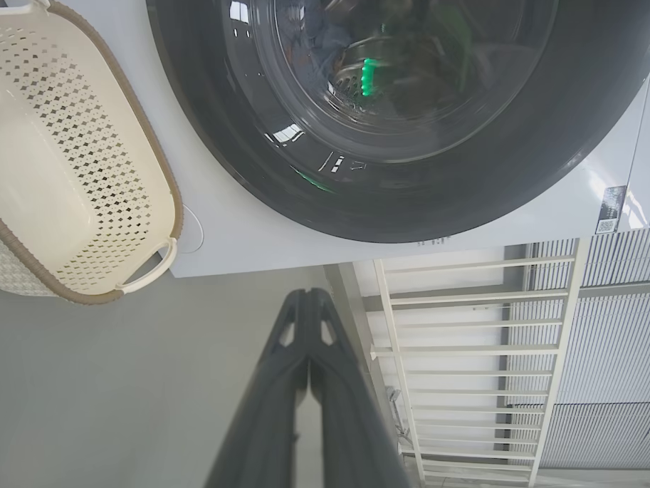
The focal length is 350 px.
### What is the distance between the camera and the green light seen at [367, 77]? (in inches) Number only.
16.3

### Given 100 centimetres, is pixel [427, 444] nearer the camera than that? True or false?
False.

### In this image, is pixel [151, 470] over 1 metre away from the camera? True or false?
False.

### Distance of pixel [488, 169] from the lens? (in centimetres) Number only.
37.2

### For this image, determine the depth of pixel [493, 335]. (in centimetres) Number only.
173.8

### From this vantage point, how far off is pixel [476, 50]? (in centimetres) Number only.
35.8

